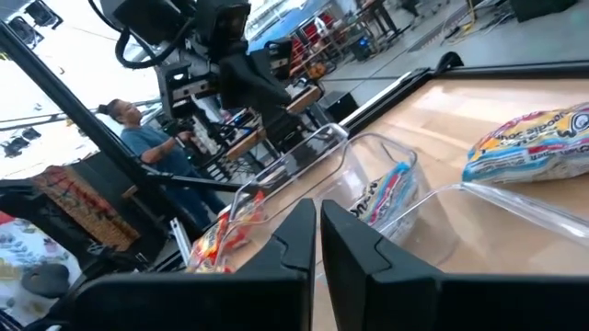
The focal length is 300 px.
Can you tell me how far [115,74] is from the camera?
3912 millimetres

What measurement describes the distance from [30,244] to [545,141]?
3.18 meters

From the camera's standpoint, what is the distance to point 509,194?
0.31m

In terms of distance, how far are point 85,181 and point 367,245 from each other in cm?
417.5

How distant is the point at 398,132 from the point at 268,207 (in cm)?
33.5

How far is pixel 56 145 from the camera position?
3310 mm

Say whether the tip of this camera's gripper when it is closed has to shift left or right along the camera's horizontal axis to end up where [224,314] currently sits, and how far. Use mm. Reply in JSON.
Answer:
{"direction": "left", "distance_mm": 19}

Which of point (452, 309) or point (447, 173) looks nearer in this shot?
point (452, 309)

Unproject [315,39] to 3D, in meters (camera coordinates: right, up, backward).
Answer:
(0.329, 1.841, -4.359)

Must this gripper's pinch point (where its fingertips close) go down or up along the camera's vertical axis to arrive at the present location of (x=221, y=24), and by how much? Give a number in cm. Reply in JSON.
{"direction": "up", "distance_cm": 17.0}

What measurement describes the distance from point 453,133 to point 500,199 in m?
0.18

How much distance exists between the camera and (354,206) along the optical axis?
1.117 ft

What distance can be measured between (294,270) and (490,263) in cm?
27.3

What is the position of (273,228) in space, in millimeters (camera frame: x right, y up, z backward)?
(-38, -126, -603)

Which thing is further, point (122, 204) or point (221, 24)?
point (122, 204)

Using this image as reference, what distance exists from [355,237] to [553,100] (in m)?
0.45

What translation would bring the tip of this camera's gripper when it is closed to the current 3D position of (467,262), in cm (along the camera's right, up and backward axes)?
(15.1, -7.1, -16.7)

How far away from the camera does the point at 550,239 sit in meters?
0.24

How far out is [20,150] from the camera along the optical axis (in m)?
3.10

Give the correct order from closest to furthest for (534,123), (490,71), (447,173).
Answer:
1. (534,123)
2. (447,173)
3. (490,71)

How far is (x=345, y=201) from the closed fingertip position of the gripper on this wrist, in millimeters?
406

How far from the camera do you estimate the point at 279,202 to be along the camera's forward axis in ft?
2.29

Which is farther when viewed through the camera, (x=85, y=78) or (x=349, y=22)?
(x=349, y=22)

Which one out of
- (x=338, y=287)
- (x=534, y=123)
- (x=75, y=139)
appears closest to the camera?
(x=338, y=287)

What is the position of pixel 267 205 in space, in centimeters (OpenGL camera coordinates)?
(-6.1, -9.7, -73.0)

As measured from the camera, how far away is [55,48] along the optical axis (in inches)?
137.78

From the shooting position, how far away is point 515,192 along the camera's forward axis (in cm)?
30.3
